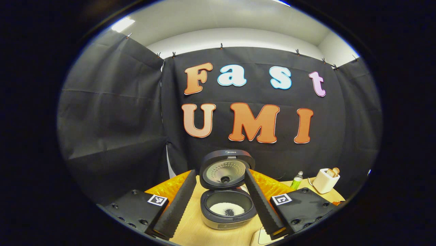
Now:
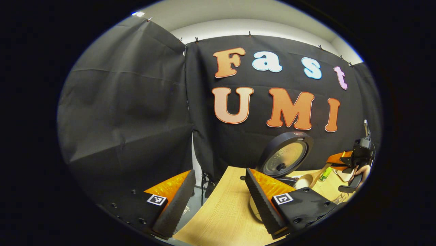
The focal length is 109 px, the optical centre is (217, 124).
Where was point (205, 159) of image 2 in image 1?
[179, 168]
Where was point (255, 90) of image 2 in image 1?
[218, 106]
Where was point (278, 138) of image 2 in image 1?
[209, 156]
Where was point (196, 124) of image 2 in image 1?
[169, 137]
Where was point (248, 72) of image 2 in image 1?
[213, 88]
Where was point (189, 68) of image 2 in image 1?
[165, 83]
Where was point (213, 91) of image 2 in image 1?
[182, 107]
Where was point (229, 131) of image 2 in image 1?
[197, 143]
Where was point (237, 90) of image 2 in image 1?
[202, 106]
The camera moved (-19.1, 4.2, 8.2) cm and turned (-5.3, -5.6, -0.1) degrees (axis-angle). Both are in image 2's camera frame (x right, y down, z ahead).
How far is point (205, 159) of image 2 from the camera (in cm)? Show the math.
In image 1: (179, 168)
Lens distortion: too large to triangulate
Depth: about 107.0 cm
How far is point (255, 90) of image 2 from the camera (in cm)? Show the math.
In image 1: (218, 106)
Lens distortion: too large to triangulate
Depth: about 72.7 cm
